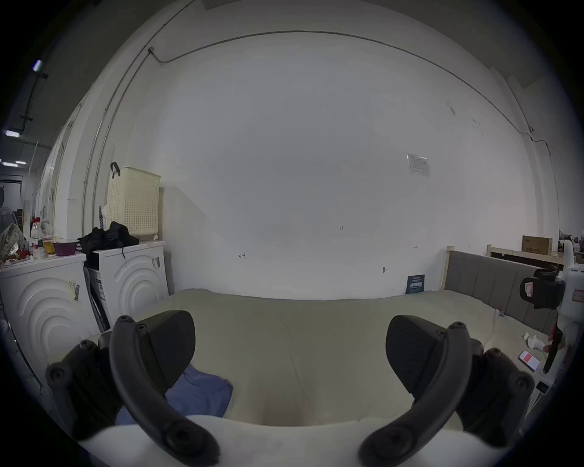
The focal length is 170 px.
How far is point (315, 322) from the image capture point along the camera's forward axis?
0.785m

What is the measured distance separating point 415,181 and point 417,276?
73.5cm

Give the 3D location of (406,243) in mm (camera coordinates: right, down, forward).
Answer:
(831, 69, 1083)

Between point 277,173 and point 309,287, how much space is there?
0.790 meters

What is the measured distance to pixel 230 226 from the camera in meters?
1.128

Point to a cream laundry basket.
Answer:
(134, 202)

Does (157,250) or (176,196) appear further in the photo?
(176,196)

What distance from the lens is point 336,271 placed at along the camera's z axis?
1.106 m

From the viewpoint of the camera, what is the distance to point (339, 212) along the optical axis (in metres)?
1.092

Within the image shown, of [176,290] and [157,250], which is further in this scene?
[176,290]

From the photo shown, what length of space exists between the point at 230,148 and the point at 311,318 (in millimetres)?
1224

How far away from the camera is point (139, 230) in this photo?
87.2 centimetres

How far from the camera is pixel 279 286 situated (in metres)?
1.125

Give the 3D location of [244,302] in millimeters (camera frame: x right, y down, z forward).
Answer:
(-300, 426, 1003)

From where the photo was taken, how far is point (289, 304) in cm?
100.9

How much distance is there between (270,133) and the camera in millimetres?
1081

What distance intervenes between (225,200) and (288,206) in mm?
445

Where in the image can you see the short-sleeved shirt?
[202,394]
